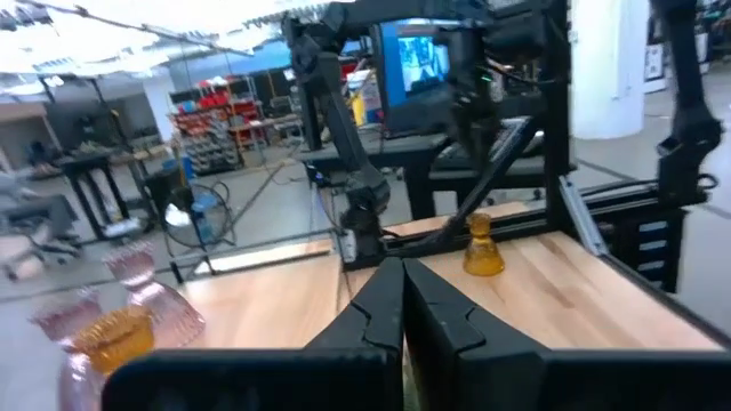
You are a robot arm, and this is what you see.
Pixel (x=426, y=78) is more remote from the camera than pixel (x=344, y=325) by 89 cm.
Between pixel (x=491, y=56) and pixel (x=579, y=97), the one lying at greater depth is pixel (x=579, y=97).
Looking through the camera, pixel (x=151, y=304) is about 32 cm away.
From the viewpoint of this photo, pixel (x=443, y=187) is 94 cm away.
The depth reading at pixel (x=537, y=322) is 47 cm.
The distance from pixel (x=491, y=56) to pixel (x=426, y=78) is 46 cm.
